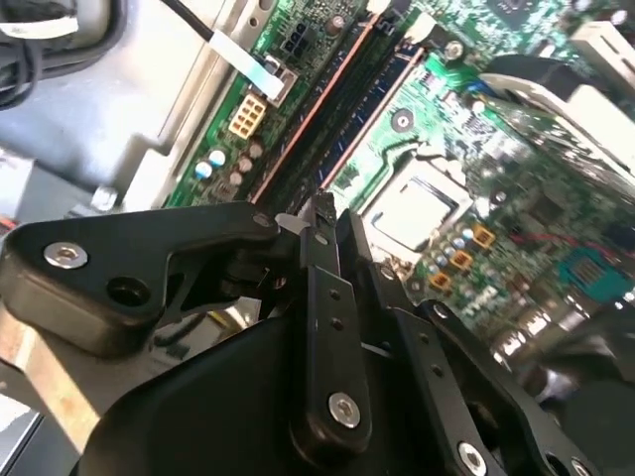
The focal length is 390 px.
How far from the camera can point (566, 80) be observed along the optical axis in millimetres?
130

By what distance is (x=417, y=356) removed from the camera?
8.2 cm

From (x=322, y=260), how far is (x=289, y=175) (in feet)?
0.331

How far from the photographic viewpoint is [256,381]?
69 millimetres

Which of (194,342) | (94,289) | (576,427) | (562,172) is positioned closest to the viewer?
(94,289)

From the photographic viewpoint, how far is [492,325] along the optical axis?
10.75 inches

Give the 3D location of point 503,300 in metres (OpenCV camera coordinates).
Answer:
(0.126, 0.043, 0.262)

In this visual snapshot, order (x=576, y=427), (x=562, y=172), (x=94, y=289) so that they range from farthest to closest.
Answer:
1. (x=562, y=172)
2. (x=576, y=427)
3. (x=94, y=289)

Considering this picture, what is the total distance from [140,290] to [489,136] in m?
0.194

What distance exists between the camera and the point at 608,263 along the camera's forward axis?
0.743ft

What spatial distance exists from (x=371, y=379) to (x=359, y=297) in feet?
0.116

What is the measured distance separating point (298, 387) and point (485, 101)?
0.172 m

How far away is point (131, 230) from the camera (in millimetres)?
81

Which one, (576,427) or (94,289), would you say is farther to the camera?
(576,427)

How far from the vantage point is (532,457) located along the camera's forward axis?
0.246ft

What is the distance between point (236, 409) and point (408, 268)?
192 millimetres

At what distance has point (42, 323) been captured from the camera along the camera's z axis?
0.212 feet

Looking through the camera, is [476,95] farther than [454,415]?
Yes

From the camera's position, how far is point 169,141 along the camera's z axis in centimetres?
21.3

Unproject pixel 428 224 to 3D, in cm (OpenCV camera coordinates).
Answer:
(6.4, -0.7, 22.5)

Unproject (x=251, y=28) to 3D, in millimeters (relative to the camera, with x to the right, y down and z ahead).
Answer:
(-31, -99, 184)

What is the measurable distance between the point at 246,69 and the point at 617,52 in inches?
6.62

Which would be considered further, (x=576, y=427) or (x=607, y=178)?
(x=576, y=427)
